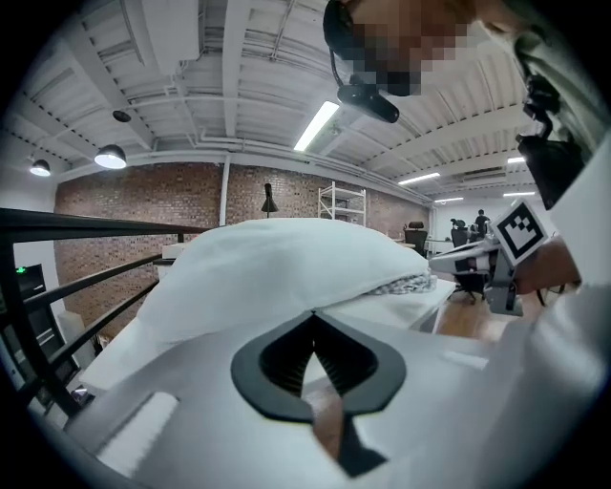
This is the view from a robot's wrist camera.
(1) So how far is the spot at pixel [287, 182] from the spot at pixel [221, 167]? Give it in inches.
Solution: 58.1 inches
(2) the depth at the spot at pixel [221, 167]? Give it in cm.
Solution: 255.6 centimetres
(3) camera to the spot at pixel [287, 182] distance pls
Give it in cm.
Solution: 314.8 centimetres
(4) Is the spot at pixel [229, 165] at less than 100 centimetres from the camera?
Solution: nope
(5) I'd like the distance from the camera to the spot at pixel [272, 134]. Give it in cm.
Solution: 253.3 centimetres
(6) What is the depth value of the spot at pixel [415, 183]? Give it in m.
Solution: 4.166 metres
